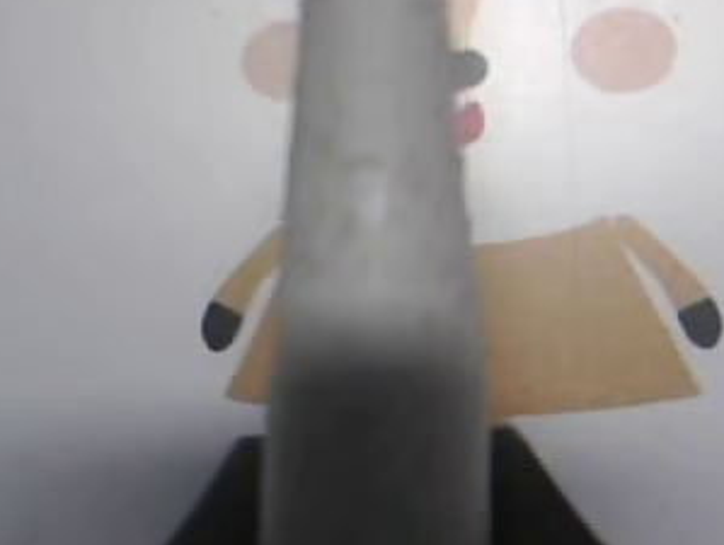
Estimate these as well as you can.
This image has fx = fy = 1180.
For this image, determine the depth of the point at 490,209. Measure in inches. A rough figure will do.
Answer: 6
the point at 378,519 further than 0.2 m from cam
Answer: No.
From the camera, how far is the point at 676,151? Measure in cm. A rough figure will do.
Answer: 15
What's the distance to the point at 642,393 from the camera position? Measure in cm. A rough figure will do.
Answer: 15
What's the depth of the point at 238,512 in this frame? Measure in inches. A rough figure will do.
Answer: 4
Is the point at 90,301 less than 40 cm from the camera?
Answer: Yes.
